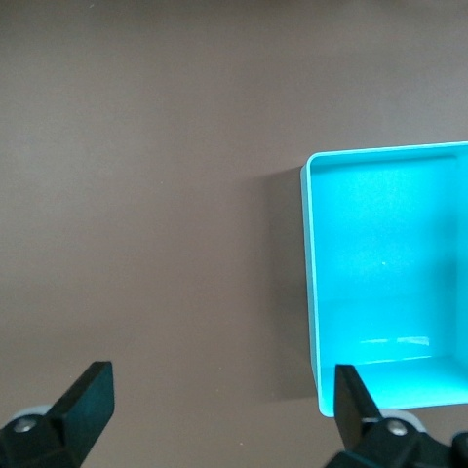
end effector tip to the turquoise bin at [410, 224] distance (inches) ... 17
